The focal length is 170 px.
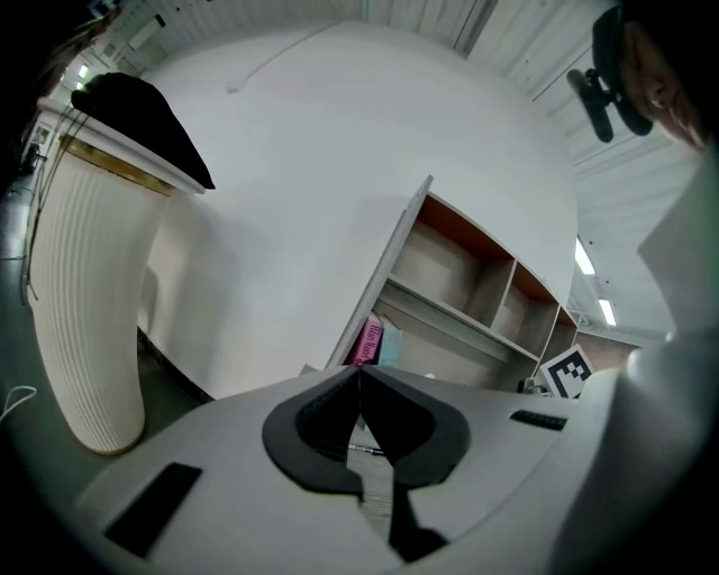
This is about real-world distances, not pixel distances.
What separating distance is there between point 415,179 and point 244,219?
0.554m

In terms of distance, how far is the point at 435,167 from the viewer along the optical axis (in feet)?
1.562

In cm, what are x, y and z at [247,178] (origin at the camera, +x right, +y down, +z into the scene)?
(-36.5, -35.6, 45.0)

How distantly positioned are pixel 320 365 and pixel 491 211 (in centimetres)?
78.1

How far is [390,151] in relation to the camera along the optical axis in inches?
18.44

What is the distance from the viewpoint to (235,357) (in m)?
0.464

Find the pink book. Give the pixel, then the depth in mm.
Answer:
[367,341], 314 mm

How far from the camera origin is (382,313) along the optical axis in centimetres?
47.3

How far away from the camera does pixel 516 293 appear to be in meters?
0.498

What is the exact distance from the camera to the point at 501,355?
491mm

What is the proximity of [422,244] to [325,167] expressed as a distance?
0.383 metres

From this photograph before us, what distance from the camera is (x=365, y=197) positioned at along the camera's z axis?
470 millimetres

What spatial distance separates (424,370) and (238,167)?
36.41 inches

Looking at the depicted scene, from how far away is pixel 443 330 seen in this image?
47.7 centimetres

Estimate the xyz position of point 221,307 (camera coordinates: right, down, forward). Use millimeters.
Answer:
(-436, 72, 458)
